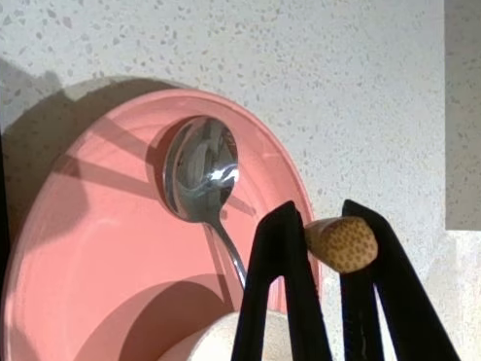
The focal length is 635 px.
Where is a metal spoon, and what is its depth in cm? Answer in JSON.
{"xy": [201, 174], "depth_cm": 29.9}
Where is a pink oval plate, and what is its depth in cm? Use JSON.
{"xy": [94, 291], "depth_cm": 27.4}
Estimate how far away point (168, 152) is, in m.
0.297
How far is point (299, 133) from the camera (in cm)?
39.1
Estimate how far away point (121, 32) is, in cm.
28.5
